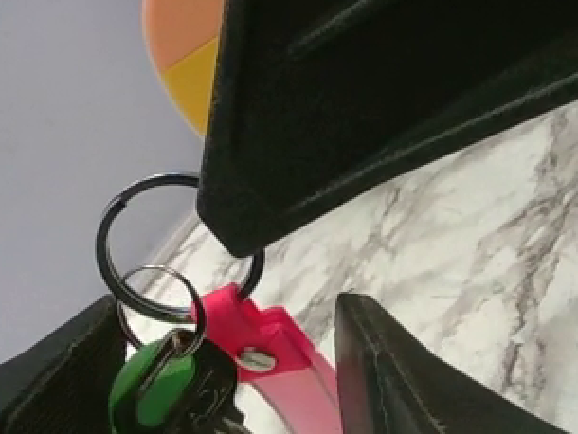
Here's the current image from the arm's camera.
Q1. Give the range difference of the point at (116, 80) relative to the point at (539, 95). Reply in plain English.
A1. Around 24.8 in deeper.

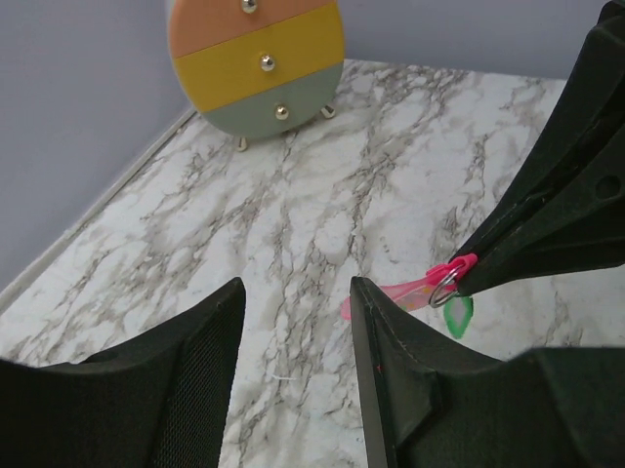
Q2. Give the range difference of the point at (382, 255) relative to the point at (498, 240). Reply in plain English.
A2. Around 10.8 in deeper.

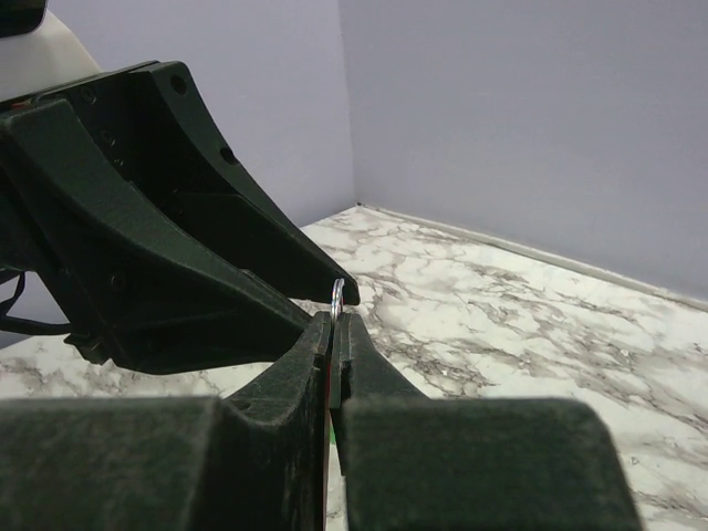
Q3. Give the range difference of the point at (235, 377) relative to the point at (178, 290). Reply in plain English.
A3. Around 13.3 in deeper.

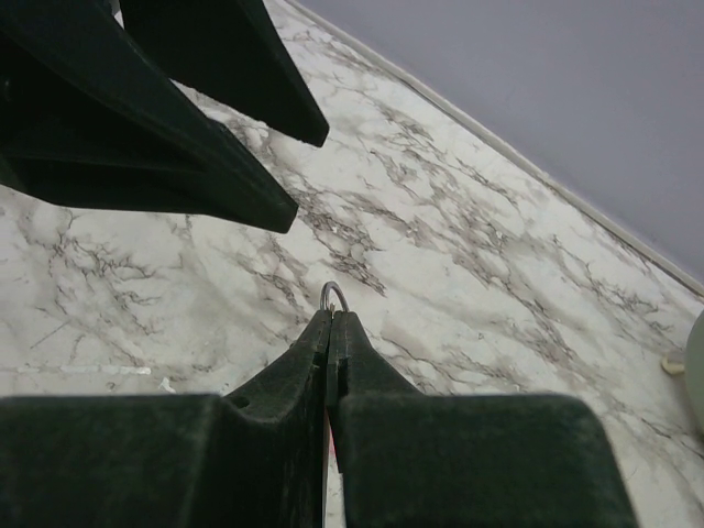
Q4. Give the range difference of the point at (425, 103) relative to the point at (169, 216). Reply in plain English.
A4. Around 9.1 in deeper.

